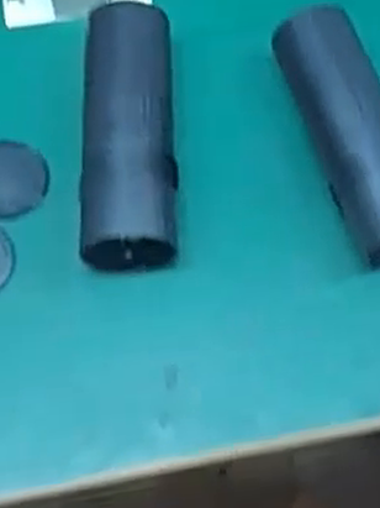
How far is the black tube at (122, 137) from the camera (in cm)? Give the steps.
Opposite edges: (129, 2), (129, 271)
Physical size ≈ 16.4 cm
Size in pixels = 271 − 2 = 269 px
Focal length ≈ 930 px
Depth = focal length × physical size / size in pixels = 930 × 16.4 / 269 = 56.7 cm
